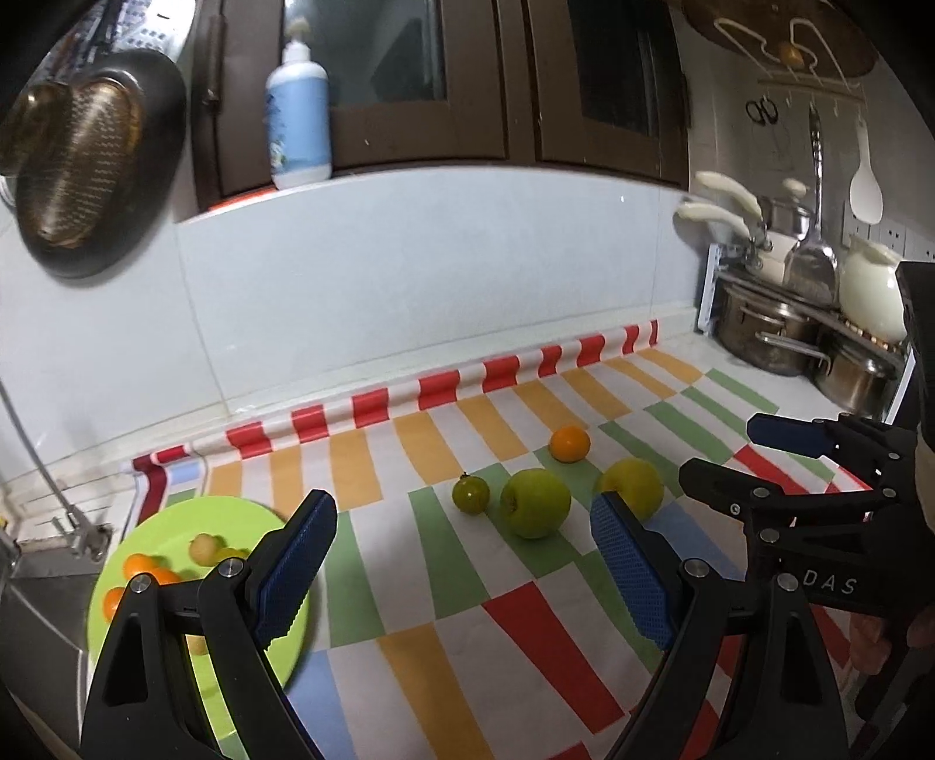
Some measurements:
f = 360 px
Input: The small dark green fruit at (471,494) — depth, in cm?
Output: The small dark green fruit at (471,494) sits about 25.8 centimetres away.
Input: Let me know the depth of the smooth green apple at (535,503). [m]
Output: Looks like 0.222 metres.
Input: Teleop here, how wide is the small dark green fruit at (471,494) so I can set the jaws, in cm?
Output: Something like 2.9 centimetres.
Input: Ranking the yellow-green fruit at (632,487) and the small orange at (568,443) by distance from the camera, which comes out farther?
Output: That's the small orange.
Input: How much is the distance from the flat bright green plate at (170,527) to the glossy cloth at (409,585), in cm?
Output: Around 22.6 centimetres.
